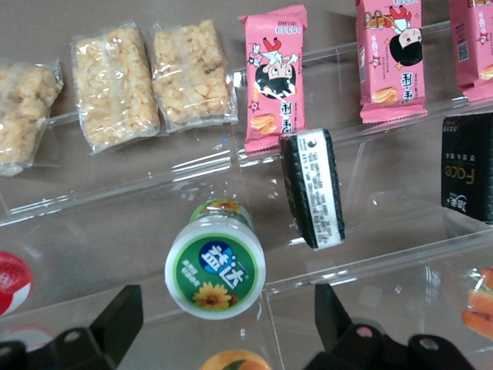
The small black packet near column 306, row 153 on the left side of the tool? no
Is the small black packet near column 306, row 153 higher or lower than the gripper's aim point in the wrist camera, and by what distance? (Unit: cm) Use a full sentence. Measured in the wrist cam image, the small black packet near column 306, row 153's vertical distance from the end effector's aim line is 7 cm up.
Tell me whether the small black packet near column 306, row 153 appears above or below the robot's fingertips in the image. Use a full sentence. In the image, the small black packet near column 306, row 153 is above the robot's fingertips.
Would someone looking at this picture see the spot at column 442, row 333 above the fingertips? No.
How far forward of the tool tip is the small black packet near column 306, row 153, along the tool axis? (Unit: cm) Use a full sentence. The gripper's remaining advance to be level with the small black packet near column 306, row 153 is 3 cm.
